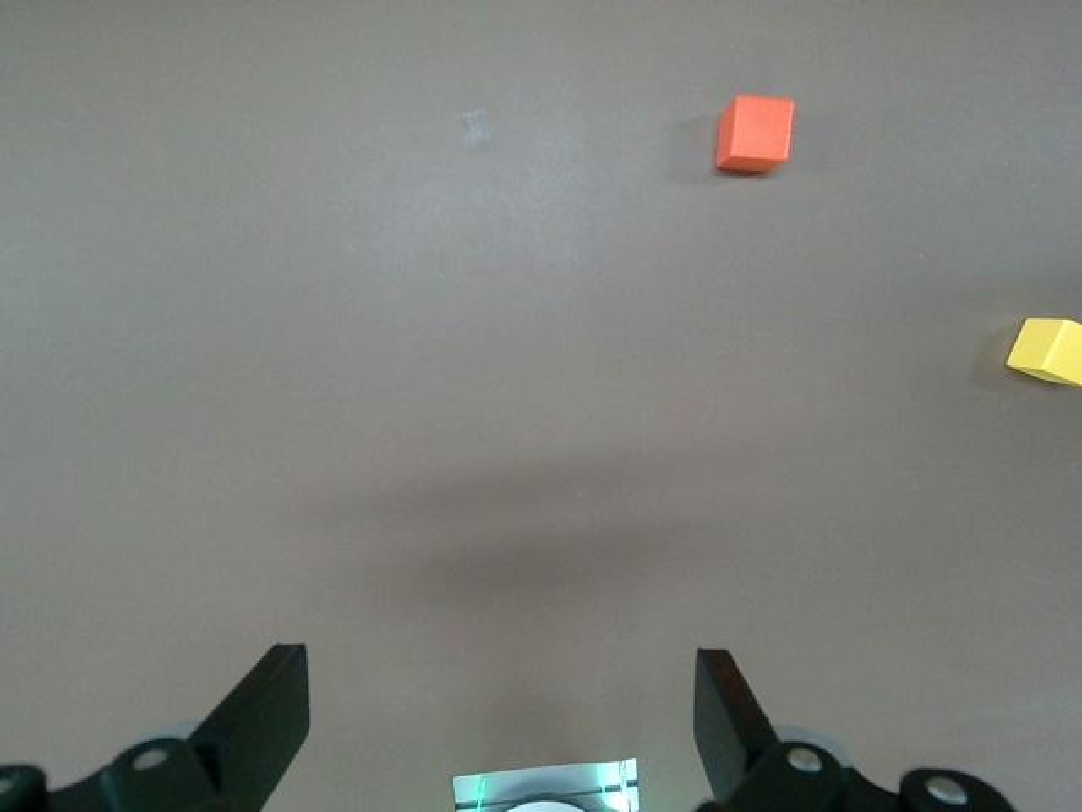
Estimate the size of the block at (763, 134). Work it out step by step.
Actual span ≈ 5.9 cm
Endpoints: (720, 130), (790, 137)
Span in pixels = sqrt((790 - 720)^2 + (137 - 130)^2) = 70 px
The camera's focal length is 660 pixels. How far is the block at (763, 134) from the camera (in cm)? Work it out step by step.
Depth = focal length * actual span / span in pixels = 660 * 5.9 / 70 = 55.6 cm
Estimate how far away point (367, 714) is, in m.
0.678
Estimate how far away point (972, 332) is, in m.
0.627
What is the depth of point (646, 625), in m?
0.669
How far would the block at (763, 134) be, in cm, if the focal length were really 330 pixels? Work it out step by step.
Depth = focal length * actual span / span in pixels = 330 * 5.9 / 70 = 27.8 cm
